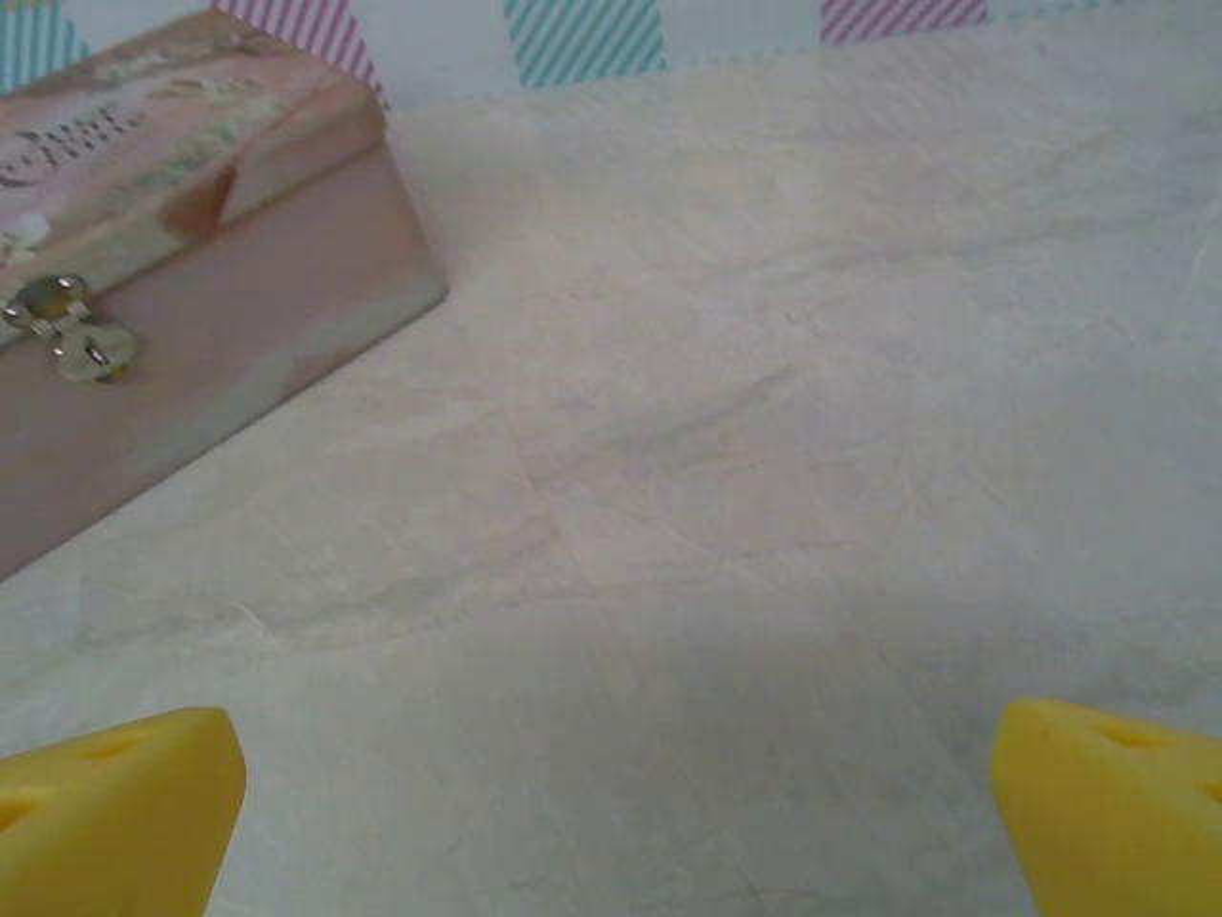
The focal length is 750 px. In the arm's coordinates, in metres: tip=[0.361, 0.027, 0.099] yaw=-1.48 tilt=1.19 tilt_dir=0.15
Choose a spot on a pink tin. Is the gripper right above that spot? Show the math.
Pink tin: pixel (172, 287)
Going straight down, the gripper lands at: (680, 901)
Offset right in the picture ≈ -0.145 m
Offset up in the picture ≈ 0.165 m
Picture right, in the arm's axes = (cos(yaw), sin(yaw)) = (cos(-1.48), sin(-1.48)) = (0.091, -0.996)
Picture up, in the arm's axes = (-sin(yaw), cos(yaw)) = (0.996, 0.091)
Move = offset right * picture right + offset up * picture up = -0.145 * (0.091, -0.996) + 0.165 * (0.996, 0.091) = (0.151, 0.159) m
Goal = tip + move = (0.361, 0.027) + (0.151, 0.159) = (0.512, 0.186) m
Distance to move = sqrt(0.151^2 + 0.159^2) = 0.219 m
Lined up (within 0.02 m)? 0.219 >= 0.02, so no
